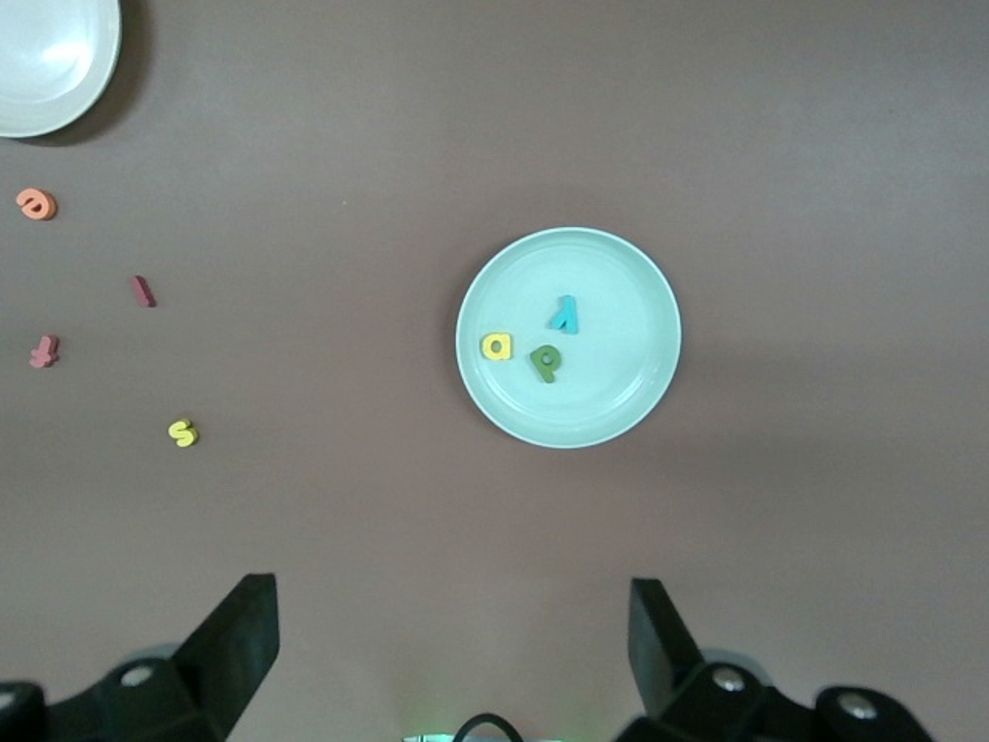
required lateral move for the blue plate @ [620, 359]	right
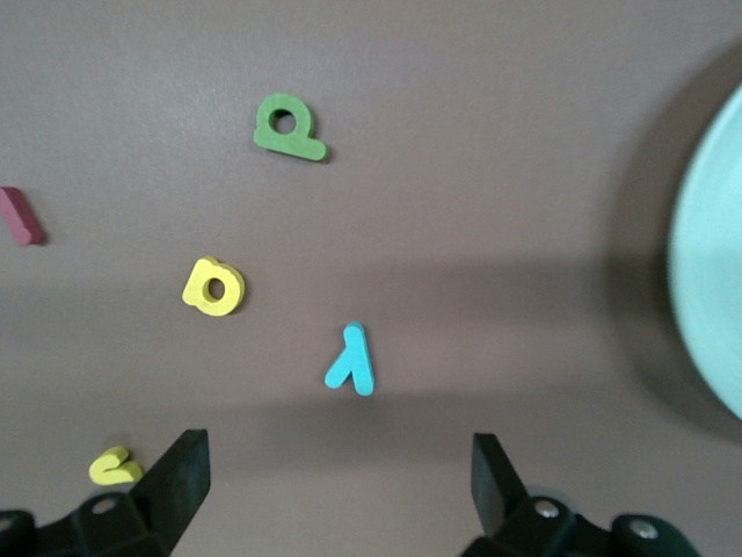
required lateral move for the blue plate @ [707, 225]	right
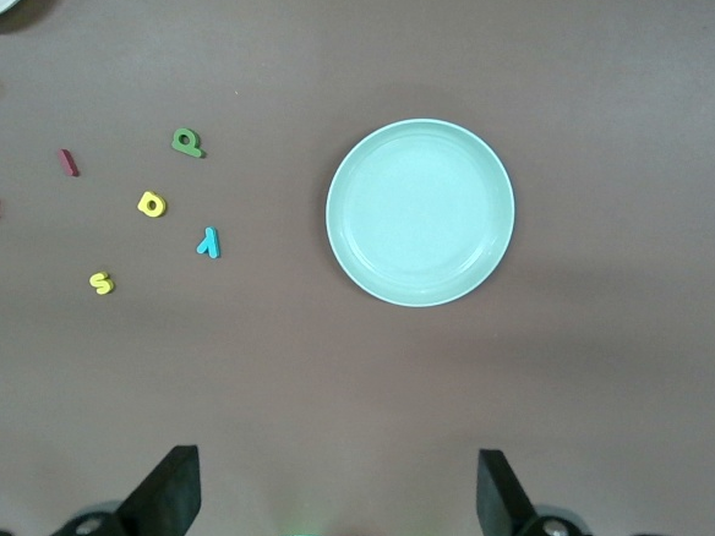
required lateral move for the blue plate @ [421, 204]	right
